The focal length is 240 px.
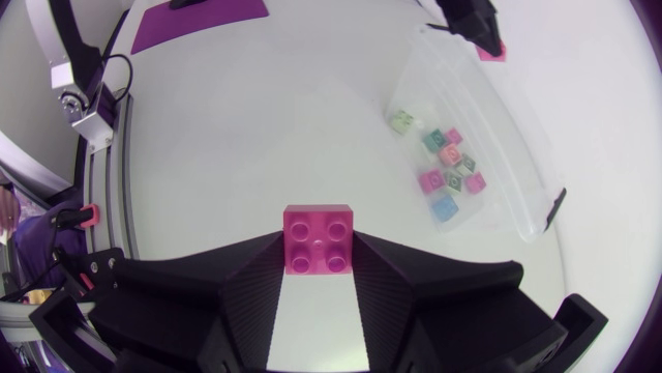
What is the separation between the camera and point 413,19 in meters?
0.58

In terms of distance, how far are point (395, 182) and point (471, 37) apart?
257mm

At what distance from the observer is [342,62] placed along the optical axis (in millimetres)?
427

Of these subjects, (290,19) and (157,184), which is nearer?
(157,184)

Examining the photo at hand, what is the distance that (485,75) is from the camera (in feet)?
1.77

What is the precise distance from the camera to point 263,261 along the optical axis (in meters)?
0.07

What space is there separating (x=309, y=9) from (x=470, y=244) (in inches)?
24.69

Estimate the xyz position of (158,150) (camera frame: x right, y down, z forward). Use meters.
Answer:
(-0.252, -0.037, 0.300)

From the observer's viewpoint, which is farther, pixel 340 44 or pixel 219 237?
pixel 340 44

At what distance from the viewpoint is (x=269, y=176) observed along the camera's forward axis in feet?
1.04

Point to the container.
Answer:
[517,177]

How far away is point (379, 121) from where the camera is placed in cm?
38.6

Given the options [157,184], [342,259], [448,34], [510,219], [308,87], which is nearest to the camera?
[342,259]

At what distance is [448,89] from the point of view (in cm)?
21.4

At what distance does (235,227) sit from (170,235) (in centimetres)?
9.6

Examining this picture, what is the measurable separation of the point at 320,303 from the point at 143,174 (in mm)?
315

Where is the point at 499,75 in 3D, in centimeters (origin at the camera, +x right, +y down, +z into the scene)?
(51.6, -28.9, 49.5)

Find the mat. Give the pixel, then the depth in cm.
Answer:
(197, 16), 42.8 cm

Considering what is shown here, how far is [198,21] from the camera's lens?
0.42 m
